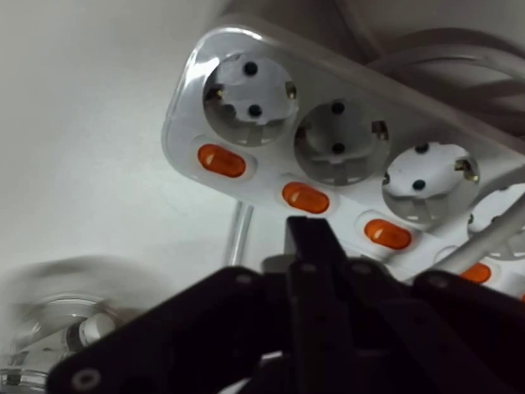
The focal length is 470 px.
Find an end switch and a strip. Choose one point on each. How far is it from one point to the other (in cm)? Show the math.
End switch: at (221, 160), depth ≈ 20.8 cm
Strip: at (362, 199), depth ≈ 20.7 cm
Offset across the image ≈ 6.5 cm
Depth offset = 20.8 - 20.7 = 0.1 cm
Straight-line distance = √(offset across the image² + depth offset²) = √(6.5² + 0.1²) = 6.5 cm
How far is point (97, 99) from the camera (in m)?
0.25
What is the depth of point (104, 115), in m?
0.26
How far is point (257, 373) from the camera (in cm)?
9.3
